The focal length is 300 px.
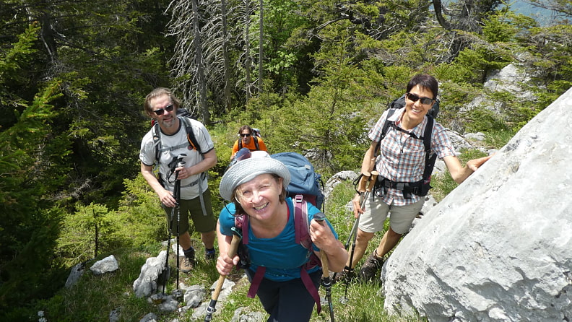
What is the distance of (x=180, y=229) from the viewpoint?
4457 millimetres

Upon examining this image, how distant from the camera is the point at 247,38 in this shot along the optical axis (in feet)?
64.4

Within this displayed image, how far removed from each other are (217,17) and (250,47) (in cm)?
773

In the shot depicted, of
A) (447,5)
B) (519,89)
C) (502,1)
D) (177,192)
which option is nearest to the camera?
(177,192)

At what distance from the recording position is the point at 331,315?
244 centimetres

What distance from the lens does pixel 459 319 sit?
2162mm

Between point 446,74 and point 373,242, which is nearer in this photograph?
point 373,242

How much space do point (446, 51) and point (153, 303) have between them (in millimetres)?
13788

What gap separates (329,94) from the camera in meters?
8.59

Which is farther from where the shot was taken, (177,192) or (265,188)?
(177,192)

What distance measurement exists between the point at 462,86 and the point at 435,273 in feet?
25.6

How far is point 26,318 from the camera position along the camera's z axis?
3.67 m

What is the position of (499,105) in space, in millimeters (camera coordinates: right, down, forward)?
(6323, -1637, 9023)

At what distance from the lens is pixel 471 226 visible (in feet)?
6.58

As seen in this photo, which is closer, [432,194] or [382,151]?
[382,151]

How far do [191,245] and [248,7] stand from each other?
17.4 meters

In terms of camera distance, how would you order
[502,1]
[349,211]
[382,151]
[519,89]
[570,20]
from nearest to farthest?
[382,151] → [349,211] → [570,20] → [519,89] → [502,1]

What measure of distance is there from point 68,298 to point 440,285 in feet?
16.1

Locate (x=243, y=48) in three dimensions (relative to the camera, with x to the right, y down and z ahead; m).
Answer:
(-3.30, -8.63, 23.41)

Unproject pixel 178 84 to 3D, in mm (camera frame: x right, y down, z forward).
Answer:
(-5409, -3842, 15359)

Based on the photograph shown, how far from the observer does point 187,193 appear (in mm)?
4184

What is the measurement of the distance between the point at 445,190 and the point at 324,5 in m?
17.9

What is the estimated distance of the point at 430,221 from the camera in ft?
8.72
